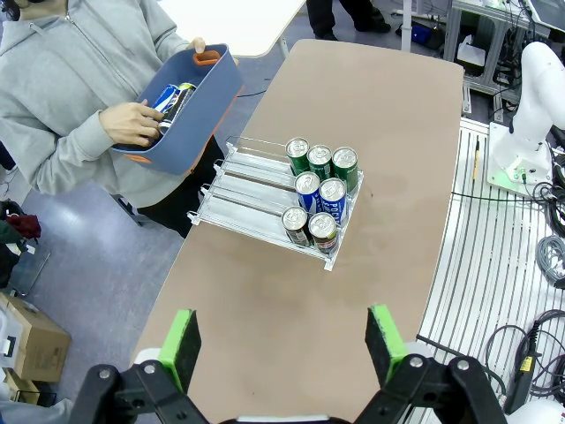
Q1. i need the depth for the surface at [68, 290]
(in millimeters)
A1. 1861 millimeters from the camera.

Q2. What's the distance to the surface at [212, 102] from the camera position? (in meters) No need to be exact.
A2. I'd say 0.60 meters.

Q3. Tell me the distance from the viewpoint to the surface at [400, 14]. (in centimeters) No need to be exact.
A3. The depth is 242 centimeters.

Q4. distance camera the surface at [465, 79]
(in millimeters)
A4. Close to 1740 millimeters.

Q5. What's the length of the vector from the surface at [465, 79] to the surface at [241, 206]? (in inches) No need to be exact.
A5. 72 inches or so.

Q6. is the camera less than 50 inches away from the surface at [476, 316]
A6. yep

